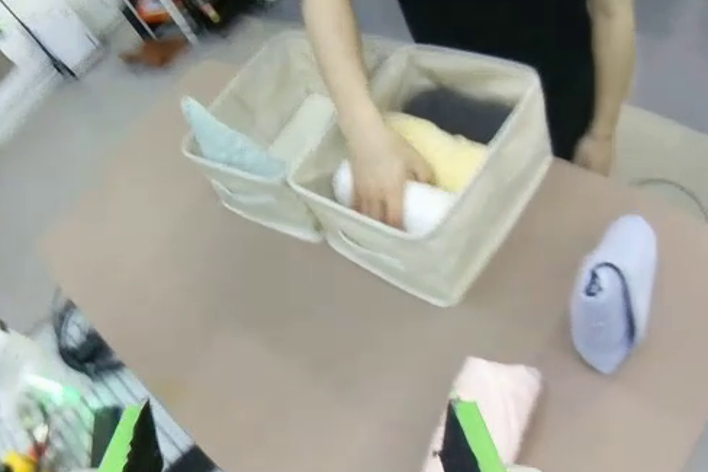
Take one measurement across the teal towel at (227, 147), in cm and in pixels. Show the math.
Physical size ≈ 5.1 cm
Edge pixels: (217, 162), (238, 132)
Size in the image = sqrt((238 - 217)^2 + (162 - 132)^2) = 37 px
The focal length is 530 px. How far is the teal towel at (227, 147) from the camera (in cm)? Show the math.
Distance = focal length * physical size / size in the image = 530 * 5.1 / 37 = 73.1 cm
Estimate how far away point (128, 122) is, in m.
2.899
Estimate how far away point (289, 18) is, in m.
2.788
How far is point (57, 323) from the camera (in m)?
1.074
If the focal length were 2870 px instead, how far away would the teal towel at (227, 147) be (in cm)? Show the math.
Distance = focal length * physical size / size in the image = 2870 * 5.1 / 37 = 395.6 cm
